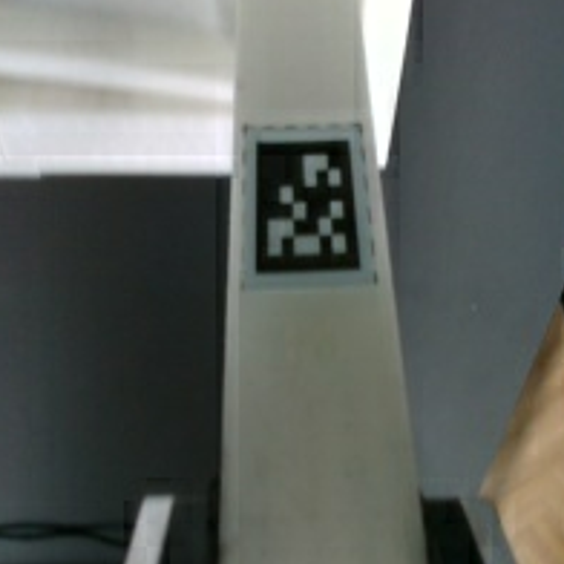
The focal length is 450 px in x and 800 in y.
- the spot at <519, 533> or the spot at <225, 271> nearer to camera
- The closer one is the spot at <225, 271>.
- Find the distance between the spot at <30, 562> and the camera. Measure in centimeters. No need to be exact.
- Its depth is about 44 centimeters.
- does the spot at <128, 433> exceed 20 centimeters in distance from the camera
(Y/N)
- Y
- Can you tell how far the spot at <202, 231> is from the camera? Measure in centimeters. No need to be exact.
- About 28 centimeters from the camera.
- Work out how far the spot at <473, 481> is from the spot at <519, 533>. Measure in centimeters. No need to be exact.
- About 204 centimeters, straight-line.
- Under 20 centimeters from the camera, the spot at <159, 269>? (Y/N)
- N
